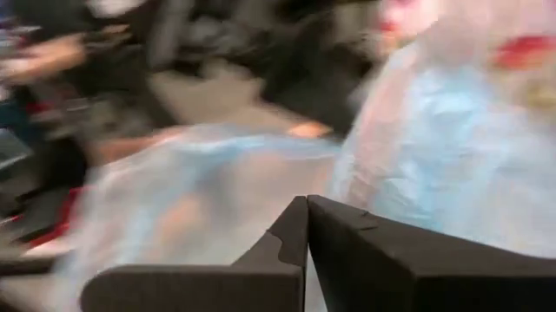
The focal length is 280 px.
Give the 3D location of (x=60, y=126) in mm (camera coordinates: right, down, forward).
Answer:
(-1618, -234, 2055)

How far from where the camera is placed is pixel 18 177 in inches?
78.40

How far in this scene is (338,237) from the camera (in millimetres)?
70

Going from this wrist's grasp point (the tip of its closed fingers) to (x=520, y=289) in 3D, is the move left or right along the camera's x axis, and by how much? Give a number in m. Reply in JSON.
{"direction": "right", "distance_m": 0.018}

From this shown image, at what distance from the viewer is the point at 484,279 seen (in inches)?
1.33

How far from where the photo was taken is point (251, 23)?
6.31 inches

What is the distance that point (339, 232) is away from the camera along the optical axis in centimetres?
7.0

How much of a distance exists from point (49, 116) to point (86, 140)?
0.962ft

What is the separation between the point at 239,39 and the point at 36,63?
2.40 m

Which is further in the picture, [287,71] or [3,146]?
[3,146]

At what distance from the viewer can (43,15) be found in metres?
3.09

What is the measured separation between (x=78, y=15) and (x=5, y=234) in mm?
2304

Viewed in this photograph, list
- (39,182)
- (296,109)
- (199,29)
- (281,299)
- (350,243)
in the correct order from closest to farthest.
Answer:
(281,299)
(350,243)
(199,29)
(296,109)
(39,182)

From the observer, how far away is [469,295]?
0.03 metres

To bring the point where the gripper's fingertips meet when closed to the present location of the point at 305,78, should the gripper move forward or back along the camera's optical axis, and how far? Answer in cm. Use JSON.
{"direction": "forward", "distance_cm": 6.4}

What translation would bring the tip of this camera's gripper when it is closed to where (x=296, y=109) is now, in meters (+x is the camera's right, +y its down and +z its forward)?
(0.001, -0.049, 0.067)

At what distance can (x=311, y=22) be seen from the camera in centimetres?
16.0

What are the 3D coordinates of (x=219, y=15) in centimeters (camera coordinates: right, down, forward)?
(-3.3, -8.0, 15.6)

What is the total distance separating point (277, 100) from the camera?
181 mm

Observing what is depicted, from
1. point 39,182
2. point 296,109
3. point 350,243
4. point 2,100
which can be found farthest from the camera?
point 39,182

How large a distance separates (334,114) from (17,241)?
2.14 metres

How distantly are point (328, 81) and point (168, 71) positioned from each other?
0.09 meters

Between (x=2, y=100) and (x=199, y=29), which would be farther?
(x=2, y=100)

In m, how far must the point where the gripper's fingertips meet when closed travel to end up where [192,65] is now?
0.11

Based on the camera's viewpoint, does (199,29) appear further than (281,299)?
Yes

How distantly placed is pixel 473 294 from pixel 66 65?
94.28 inches

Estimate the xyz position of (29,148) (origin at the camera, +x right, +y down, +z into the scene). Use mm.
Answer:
(-1741, -63, 1935)
